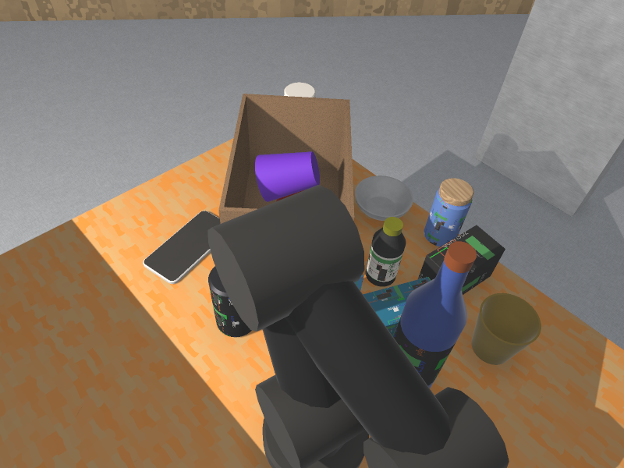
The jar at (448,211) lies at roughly 0.84 m from the camera.
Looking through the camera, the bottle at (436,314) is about 0.57 m away.
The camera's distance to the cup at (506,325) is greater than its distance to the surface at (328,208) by 0.32 m.
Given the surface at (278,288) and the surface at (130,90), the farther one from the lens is the surface at (130,90).
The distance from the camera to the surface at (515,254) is 1.84 m.
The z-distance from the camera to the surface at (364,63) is 2.67 m.
